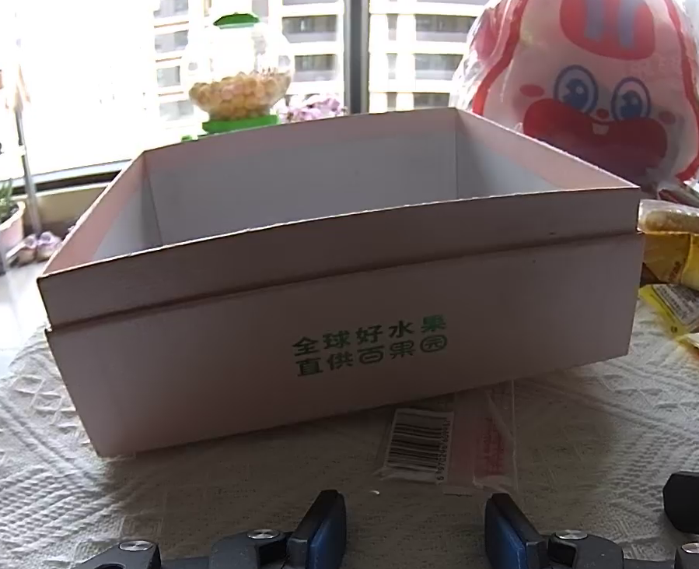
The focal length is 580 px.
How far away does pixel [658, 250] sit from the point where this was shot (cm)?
Approximately 27.4 cm.
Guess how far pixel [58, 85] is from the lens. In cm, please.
Approximately 207.0 cm.
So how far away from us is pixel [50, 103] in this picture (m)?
Approximately 2.098 m.
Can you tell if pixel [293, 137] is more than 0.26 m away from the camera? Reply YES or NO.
YES.
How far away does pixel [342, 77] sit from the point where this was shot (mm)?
Approximately 2023 mm.
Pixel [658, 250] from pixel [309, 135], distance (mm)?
Approximately 218 mm.
